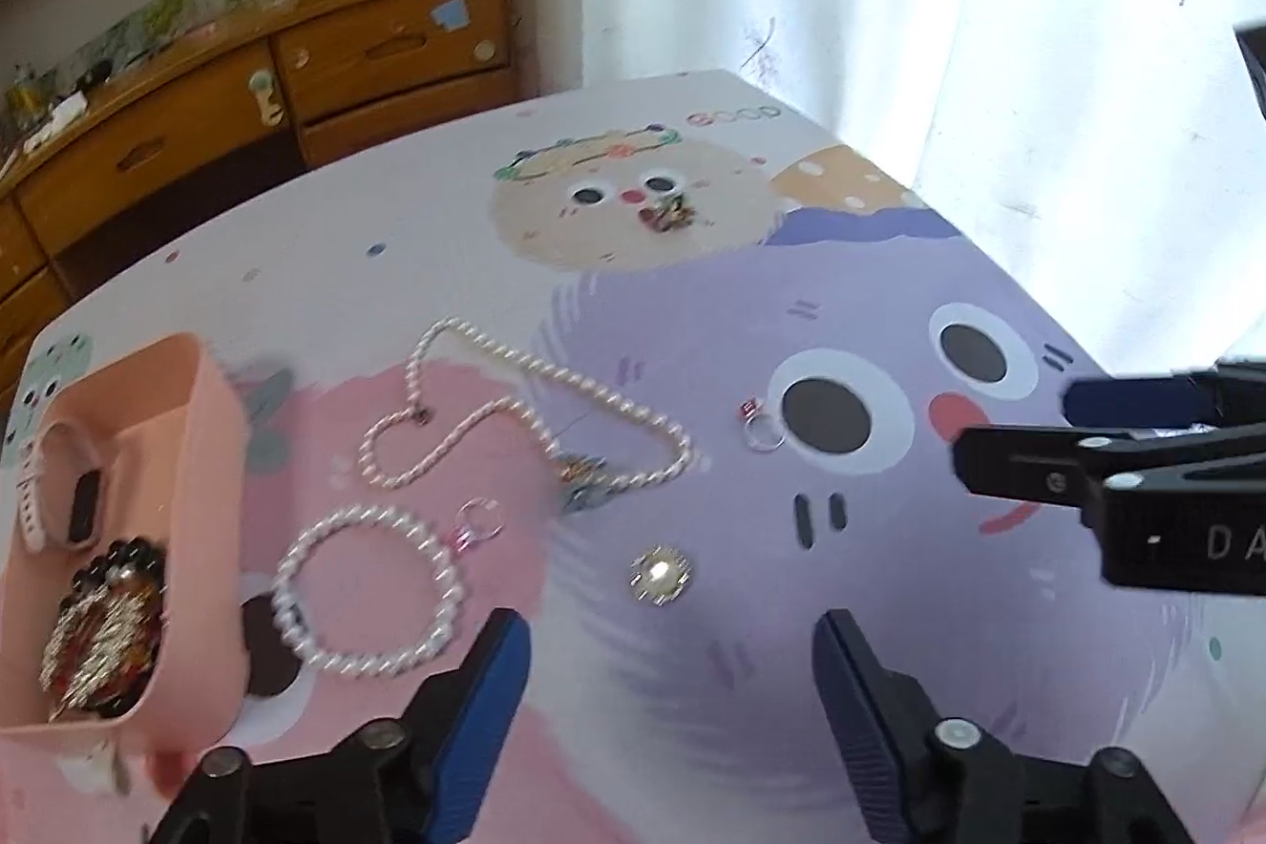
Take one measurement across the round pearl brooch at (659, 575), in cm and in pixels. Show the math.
True span ≈ 2.4 cm
Opposite edges: (636, 599), (682, 553)
Apparent span = sqrt((682 - 636)^2 + (599 - 553)^2) = 65 px
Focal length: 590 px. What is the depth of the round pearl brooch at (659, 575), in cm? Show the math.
Distance from the camera = focal length * true span / apparent span = 590 * 2.4 / 65 = 21.8 cm
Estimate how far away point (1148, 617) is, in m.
0.202
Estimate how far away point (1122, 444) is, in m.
0.103
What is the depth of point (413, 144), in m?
0.367
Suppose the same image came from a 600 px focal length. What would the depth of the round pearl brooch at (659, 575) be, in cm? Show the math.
Distance from the camera = focal length * true span / apparent span = 600 * 2.4 / 65 = 22.2 cm
